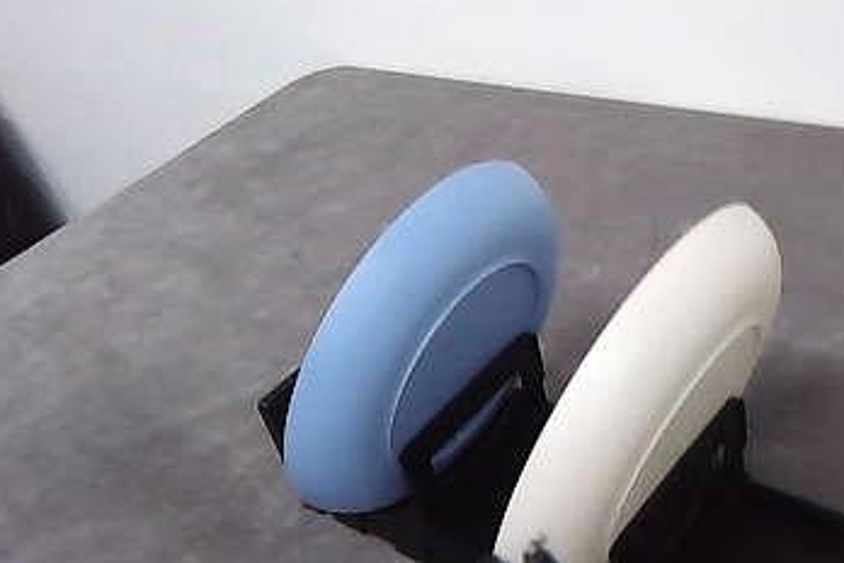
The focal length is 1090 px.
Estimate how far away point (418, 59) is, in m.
1.08
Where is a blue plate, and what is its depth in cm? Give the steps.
Pixel: (457, 277)
Edges: (297, 484), (537, 185)
Span in pixels = sqrt((537 - 297)**2 + (484 - 185)**2) = 383 px
Actual span ~ 18.5 cm
Depth = focal length * actual span / span in pixels = 1090 * 18.5 / 383 = 52.7 cm
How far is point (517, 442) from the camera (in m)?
0.62
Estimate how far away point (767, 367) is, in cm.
64.1
